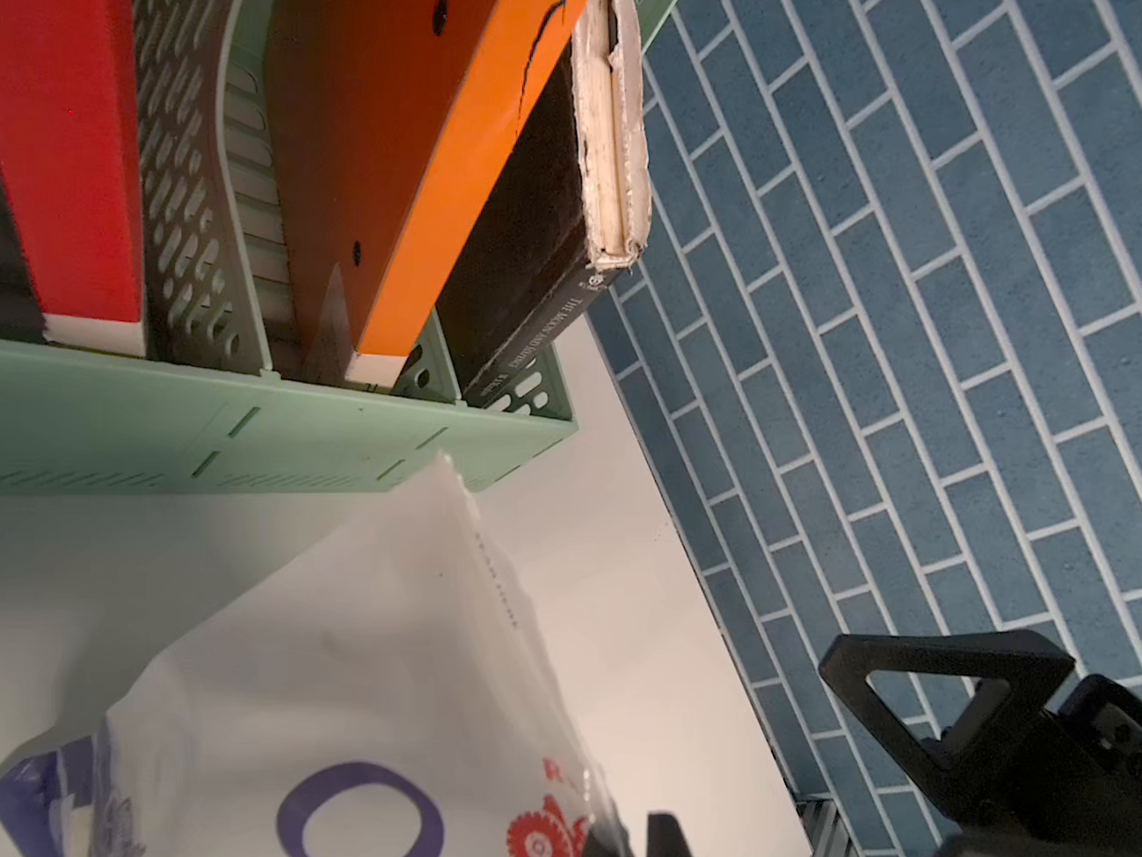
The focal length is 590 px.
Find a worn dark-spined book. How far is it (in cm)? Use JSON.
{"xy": [562, 222], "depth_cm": 18.0}
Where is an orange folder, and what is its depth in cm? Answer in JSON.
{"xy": [421, 20], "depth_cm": 15.4}
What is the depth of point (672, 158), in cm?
54.3
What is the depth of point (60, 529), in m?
0.208
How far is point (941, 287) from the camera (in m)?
0.462
